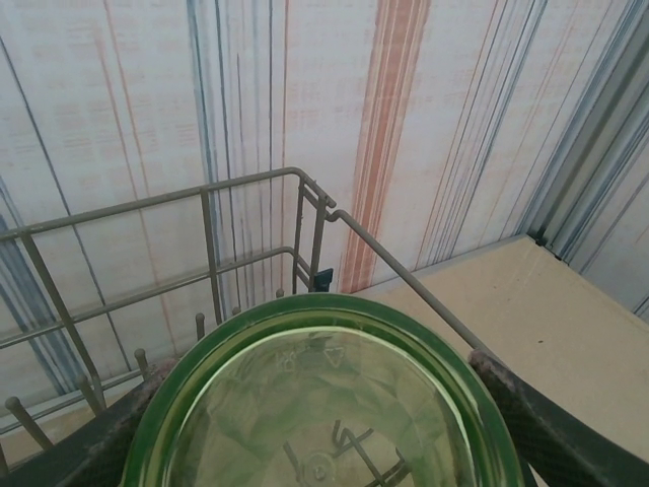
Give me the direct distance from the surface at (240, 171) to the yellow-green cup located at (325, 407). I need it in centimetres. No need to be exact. 21 cm or so.
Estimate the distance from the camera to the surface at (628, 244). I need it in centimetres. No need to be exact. Roughly 46 cm.
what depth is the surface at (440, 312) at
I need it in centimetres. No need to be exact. Estimated at 17 cm.
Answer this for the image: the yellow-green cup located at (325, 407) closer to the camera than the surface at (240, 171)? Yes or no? yes
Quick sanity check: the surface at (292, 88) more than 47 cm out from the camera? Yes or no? no
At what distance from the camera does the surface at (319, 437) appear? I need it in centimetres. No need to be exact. Close to 10 cm.
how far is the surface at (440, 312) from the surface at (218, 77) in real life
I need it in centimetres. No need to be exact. ~18 cm
